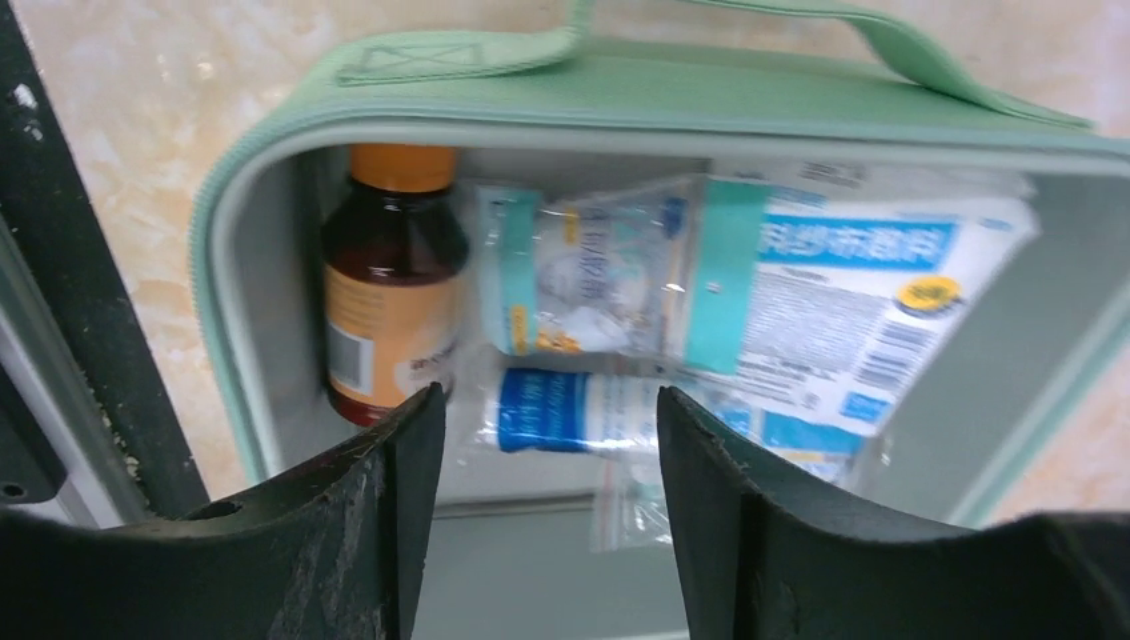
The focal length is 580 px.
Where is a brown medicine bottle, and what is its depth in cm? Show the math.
Location: (393, 240)
Edge pixels: (327, 285), (460, 285)
Span in the image = 460 - 327 = 133 px
Real span ≈ 3.8 cm
Depth = focal length * real span / span in the image = 580 * 3.8 / 133 = 16.6 cm
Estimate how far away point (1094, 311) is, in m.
0.17
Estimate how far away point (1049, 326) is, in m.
0.19
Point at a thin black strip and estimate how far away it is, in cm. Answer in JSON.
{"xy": [44, 203], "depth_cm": 19.1}
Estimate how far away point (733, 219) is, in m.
0.19
